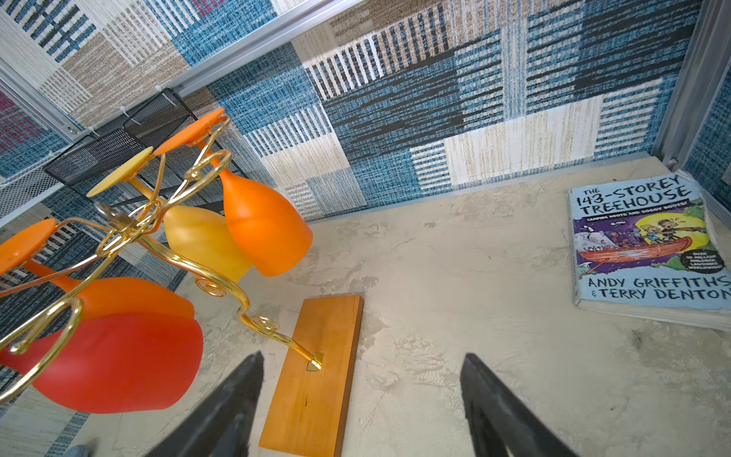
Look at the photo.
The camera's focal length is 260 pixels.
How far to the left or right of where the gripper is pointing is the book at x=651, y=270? Right: 34.0 cm
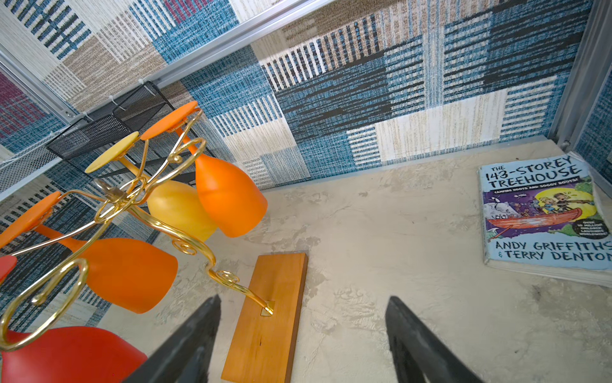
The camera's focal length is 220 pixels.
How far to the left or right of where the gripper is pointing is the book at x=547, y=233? Right: 34.8 cm
